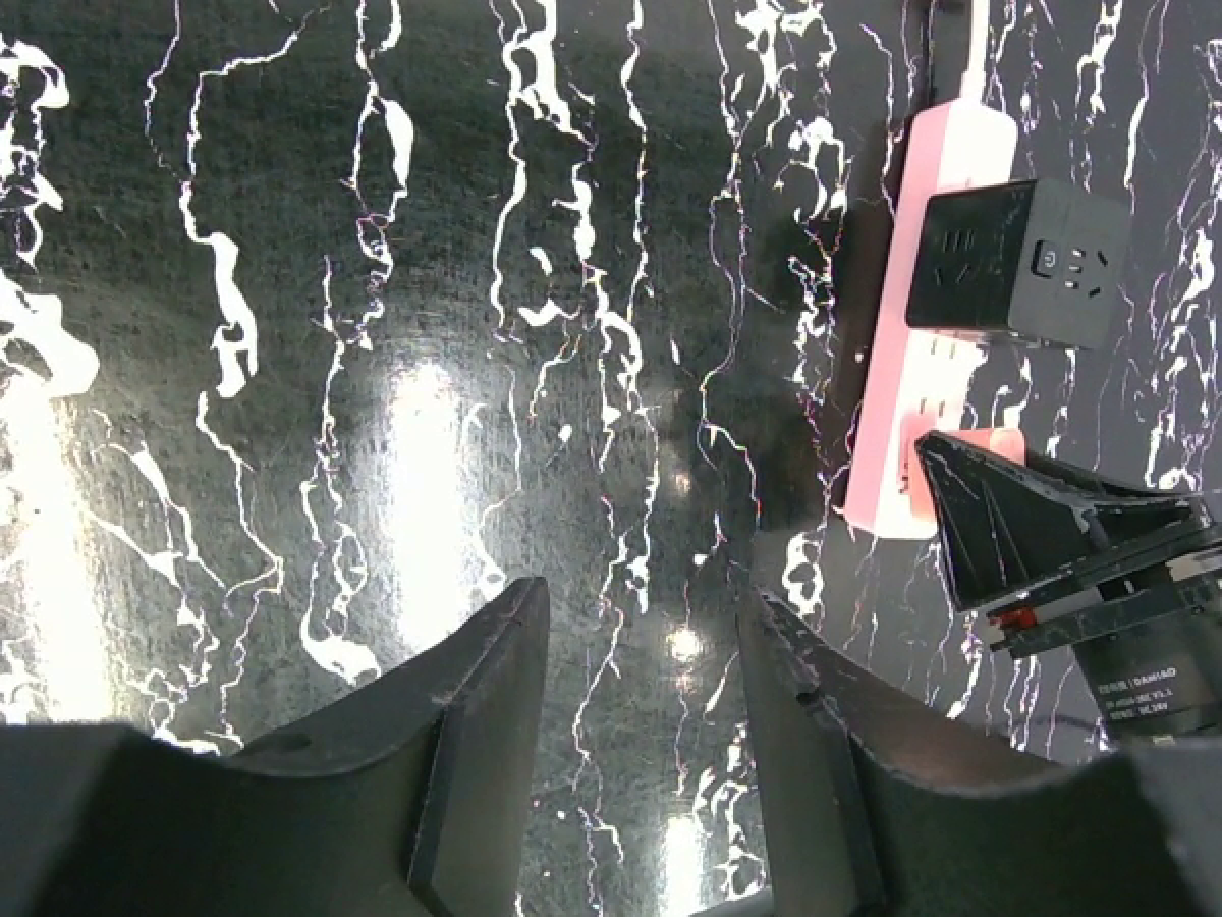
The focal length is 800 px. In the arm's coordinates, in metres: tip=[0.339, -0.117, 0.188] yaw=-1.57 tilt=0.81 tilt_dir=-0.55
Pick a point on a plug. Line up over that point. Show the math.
Plug: at (988, 439)
Where the gripper would land: (427, 462)
Offset right in the image ≈ 0.219 m
Offset up in the image ≈ 0.008 m
Image right, in the arm's axes = (cos(yaw), sin(yaw)) = (cos(-1.57), sin(-1.57)) = (0.001, -1.000)
Image up, in the arm's axes = (-sin(yaw), cos(yaw)) = (1.000, 0.001)
Move = offset right * image right + offset up * image up = 0.219 * (0.001, -1.000) + 0.008 * (1.000, 0.001) = (0.008, -0.219) m
Goal = tip + move = (0.339, -0.117) + (0.008, -0.219) = (0.347, -0.336) m
Distance to move = sqrt(0.008^2 + (-0.219)^2) = 0.219 m
Already lined up (within 0.02 m)? 0.219 >= 0.02, so no
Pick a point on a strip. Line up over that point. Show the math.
Strip: at (891, 408)
Where the gripper would land: (427, 462)
Offset right in the image ≈ 0.207 m
Offset up in the image ≈ 0.017 m
Image right, in the arm's axes = (cos(yaw), sin(yaw)) = (cos(-1.57), sin(-1.57)) = (0.001, -1.000)
Image up, in the arm's axes = (-sin(yaw), cos(yaw)) = (1.000, 0.001)
Move = offset right * image right + offset up * image up = 0.207 * (0.001, -1.000) + 0.017 * (1.000, 0.001) = (0.017, -0.207) m
Goal = tip + move = (0.339, -0.117) + (0.017, -0.207) = (0.356, -0.324) m
Distance to move = sqrt(0.017^2 + (-0.207)^2) = 0.208 m
Already lined up (within 0.02 m)? 0.208 >= 0.02, so no
